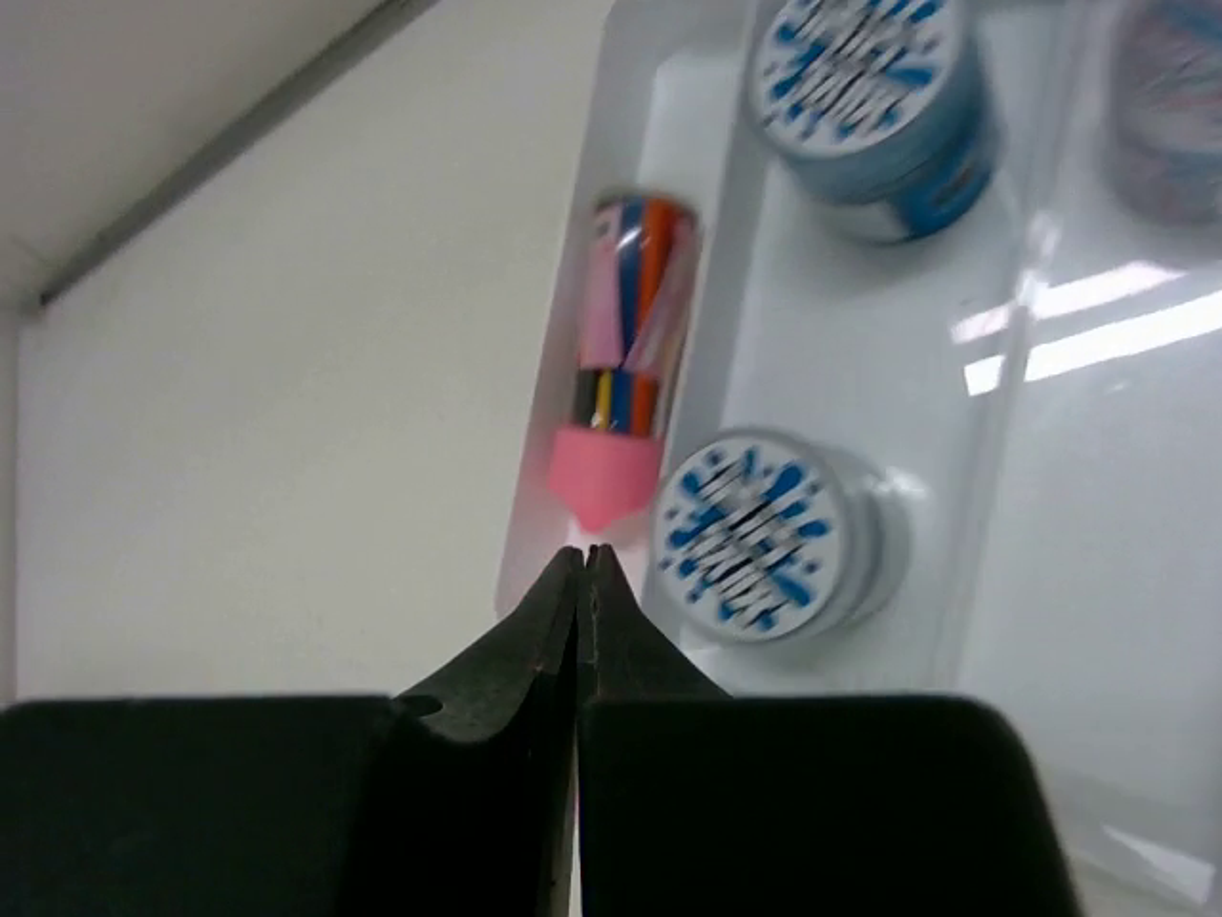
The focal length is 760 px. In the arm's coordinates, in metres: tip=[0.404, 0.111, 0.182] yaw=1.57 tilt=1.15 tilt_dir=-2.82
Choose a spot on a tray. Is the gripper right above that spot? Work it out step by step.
Tray: pixel (969, 358)
Spot straight below the gripper: (759, 570)
Offset right in the picture ≈ 0.048 m
Offset up in the picture ≈ 0.070 m
Picture right, in the arm's axes = (cos(yaw), sin(yaw)) = (cos(1.57), sin(1.57)) = (0.001, 1.000)
Picture up, in the arm's axes = (-sin(yaw), cos(yaw)) = (-1.000, 0.001)
Move = offset right × picture right + offset up × picture up = 0.048 × (0.001, 1.000) + 0.070 × (-1.000, 0.001) = (-0.070, 0.048) m
Goal = tip + move = (0.404, 0.111) + (-0.070, 0.048) = (0.334, 0.159) m
Distance to move = √((-0.070)² + 0.048²) = 0.085 m
Lined up (within 0.02 m)? 0.085 ≥ 0.02, so no
